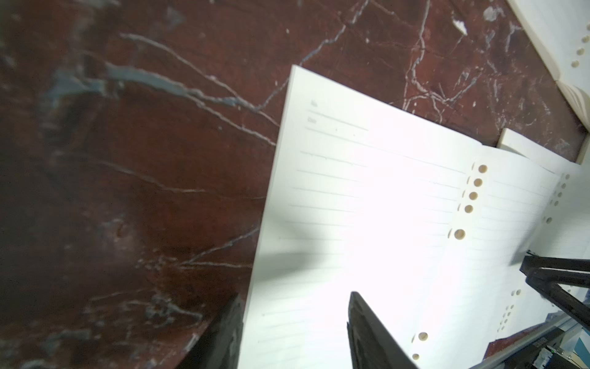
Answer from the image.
If the page at pixel x=369, y=176 switched sides relative to the gripper, would it end up on the camera's right? No.
If the image were cropped to keep only x < width / 2, would the notebook at pixel x=406, y=214 be cut out? Yes.
